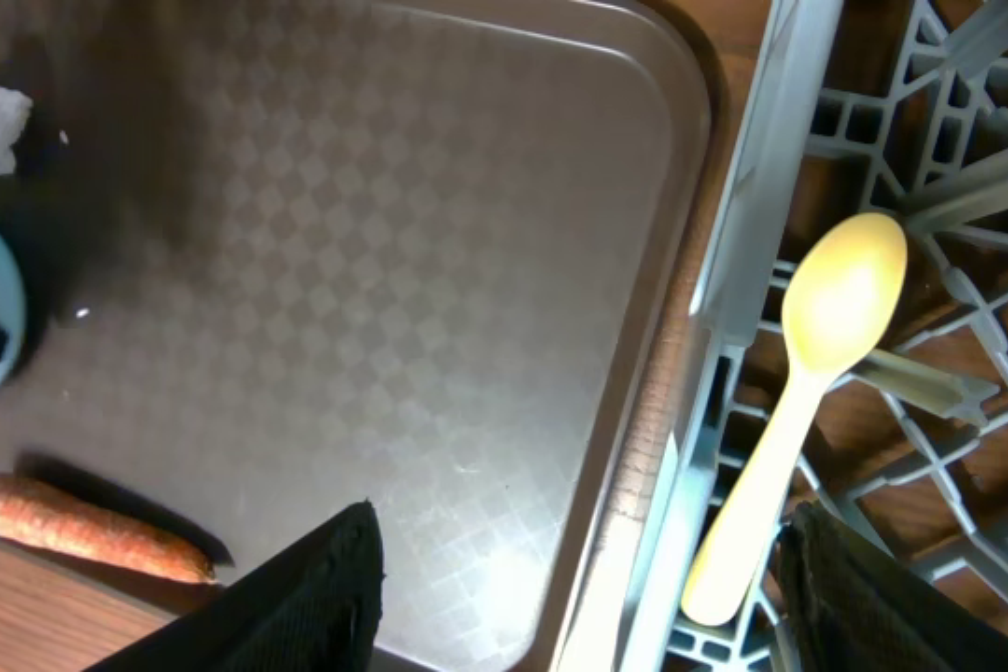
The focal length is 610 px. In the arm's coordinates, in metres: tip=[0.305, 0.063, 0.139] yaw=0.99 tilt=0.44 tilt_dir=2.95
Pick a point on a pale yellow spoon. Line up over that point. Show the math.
Pale yellow spoon: at (848, 280)
Going straight down, the gripper lands at: (642, 412)
Gap right in the picture ≈ 0.066 m
Gap up in the picture ≈ 0.049 m
Picture right, in the arm's axes = (cos(yaw), sin(yaw)) = (cos(0.99), sin(0.99)) = (0.549, 0.836)
Picture up, in the arm's axes = (-sin(yaw), cos(yaw)) = (-0.836, 0.549)
Move = gap right × picture right + gap up × picture up = 0.066 × (0.549, 0.836) + 0.049 × (-0.836, 0.549) = (-0.005, 0.082) m
Target = tip + move = (0.305, 0.063) + (-0.005, 0.082) = (0.300, 0.145) m
Distance to move = √((-0.005)² + 0.082²) = 0.082 m
Lined up before the move (within 0.02 m)? 0.082 ≥ 0.02, so no
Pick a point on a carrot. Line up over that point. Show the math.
Carrot: at (34, 514)
Going straight down, the gripper lands at: (642, 412)
Gap right in the picture ≈ -0.273 m
Gap up in the picture ≈ -0.054 m
Picture right, in the arm's axes = (cos(yaw), sin(yaw)) = (cos(0.99), sin(0.99)) = (0.549, 0.836)
Picture up, in the arm's axes = (-sin(yaw), cos(yaw)) = (-0.836, 0.549)
Move = gap right × picture right + gap up × picture up = -0.273 × (0.549, 0.836) + (-0.054) × (-0.836, 0.549) = (-0.105, -0.258) m
Target = tip + move = (0.305, 0.063) + (-0.105, -0.258) = (0.200, -0.195) m
Distance to move = √((-0.105)² + (-0.258)²) = 0.279 m
Lined up before the move (within 0.02 m)? 0.279 ≥ 0.02, so no
